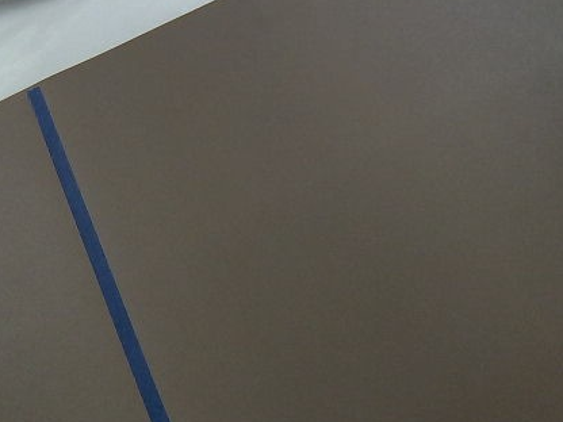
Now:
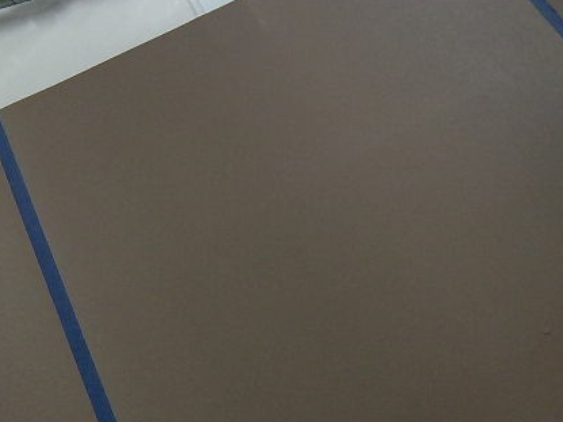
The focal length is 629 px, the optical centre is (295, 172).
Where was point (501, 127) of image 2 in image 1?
[562, 103]
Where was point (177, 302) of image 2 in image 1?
[223, 280]
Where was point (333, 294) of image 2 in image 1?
[384, 275]
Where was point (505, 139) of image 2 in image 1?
out of view
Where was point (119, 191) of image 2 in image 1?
[163, 165]
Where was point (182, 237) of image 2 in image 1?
[227, 213]
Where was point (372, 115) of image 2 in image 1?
[425, 90]
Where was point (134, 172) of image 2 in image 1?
[178, 146]
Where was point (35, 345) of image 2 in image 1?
[79, 321]
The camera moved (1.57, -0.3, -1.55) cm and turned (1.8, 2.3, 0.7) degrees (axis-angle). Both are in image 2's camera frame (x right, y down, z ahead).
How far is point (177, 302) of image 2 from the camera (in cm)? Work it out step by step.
Same point in image 1: (223, 280)
Lens distortion: small
Corrected for the turn = (223, 280) rotated by (-1.8, -2.3, -0.7) degrees = (198, 302)
Shift in x = 198 − 177 = 21 px
Pixels from centre = 198 − 295 = -97 px
Depth = (focal length × move right − pixels from centre × move ahead) / shift = (629 × 1.57 − (-97) × (-1.55)) / 21 = (987.53 − 150.35) / 21 = 837.18 / 21 = 39.9 cm
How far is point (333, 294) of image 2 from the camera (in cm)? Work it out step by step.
Same point in image 1: (384, 275)
Lens distortion: small
Corrected for the turn = (384, 275) rotated by (-1.8, -2.3, -0.7) degrees = (360, 294)
Shift in x = 360 − 333 = 27 px
Pixels from centre = 360 − 295 = 65 px
Depth = (focal length × move right − pixels from centre × move ahead) / shift = (629 × 1.57 − 65 × (-1.55)) / 27 = (987.53 − (-100.75)) / 27 = 1088.28 / 27 = 40.3 cm
